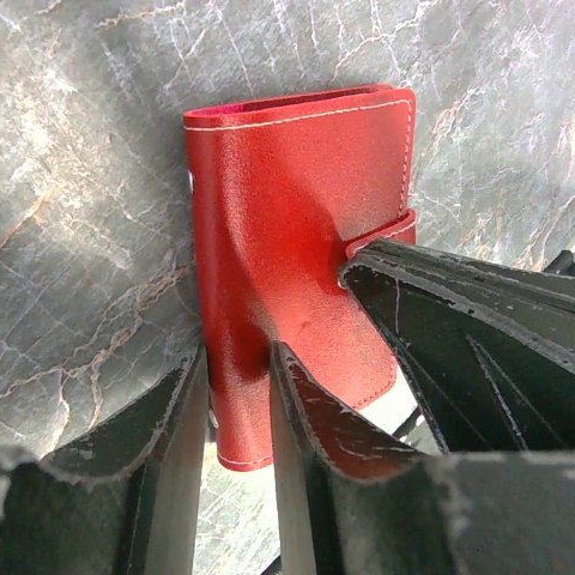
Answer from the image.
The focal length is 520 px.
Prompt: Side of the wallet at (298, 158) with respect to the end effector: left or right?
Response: Right, as far as I can tell.

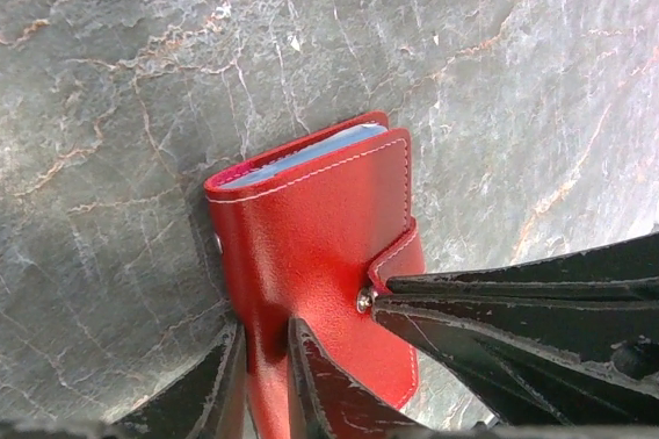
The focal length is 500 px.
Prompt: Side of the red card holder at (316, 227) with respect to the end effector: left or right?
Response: Right, as far as I can tell.

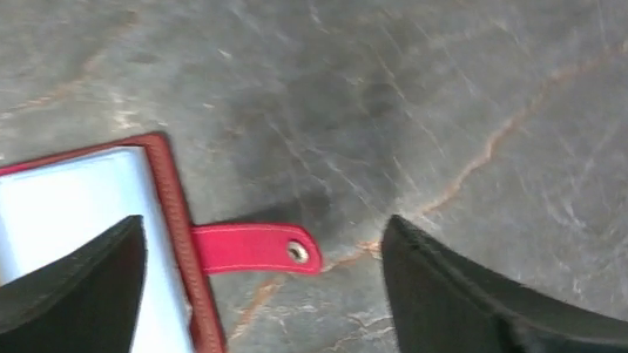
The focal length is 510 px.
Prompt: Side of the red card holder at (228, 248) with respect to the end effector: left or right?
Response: Left, as far as I can tell.

